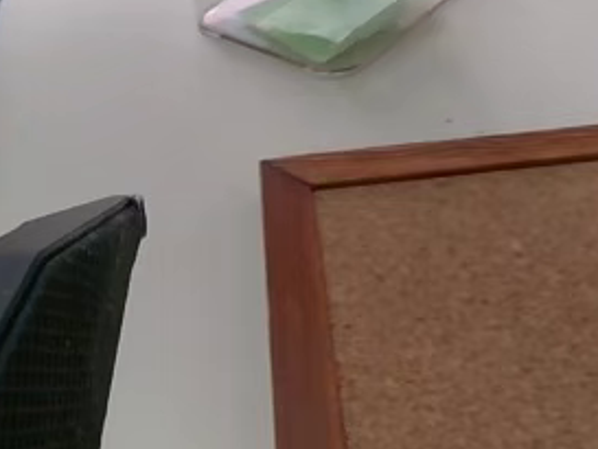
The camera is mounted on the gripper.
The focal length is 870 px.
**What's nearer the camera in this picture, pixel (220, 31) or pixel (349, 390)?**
pixel (349, 390)

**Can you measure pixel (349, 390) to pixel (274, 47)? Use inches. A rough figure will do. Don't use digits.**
eight inches

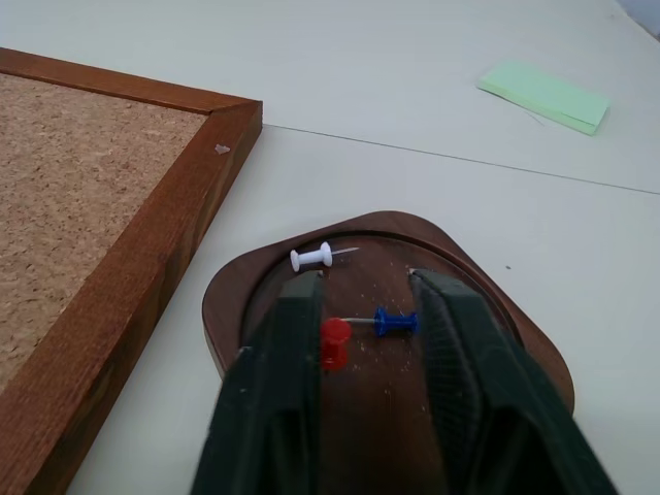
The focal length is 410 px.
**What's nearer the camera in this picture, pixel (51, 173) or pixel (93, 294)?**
pixel (93, 294)

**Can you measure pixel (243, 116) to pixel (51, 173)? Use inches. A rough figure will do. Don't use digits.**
three inches

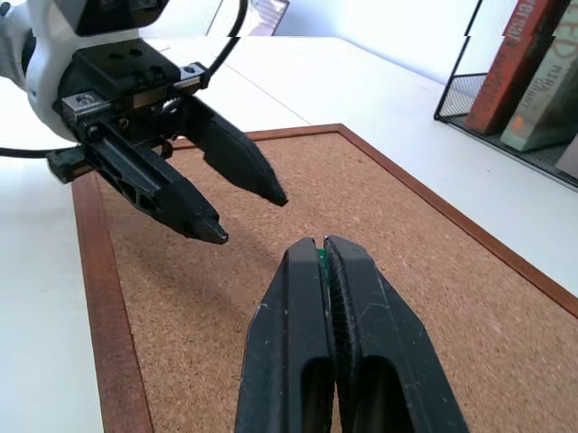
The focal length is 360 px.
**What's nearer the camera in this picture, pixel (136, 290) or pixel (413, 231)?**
pixel (136, 290)

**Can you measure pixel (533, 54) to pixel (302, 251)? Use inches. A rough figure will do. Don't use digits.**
nineteen inches

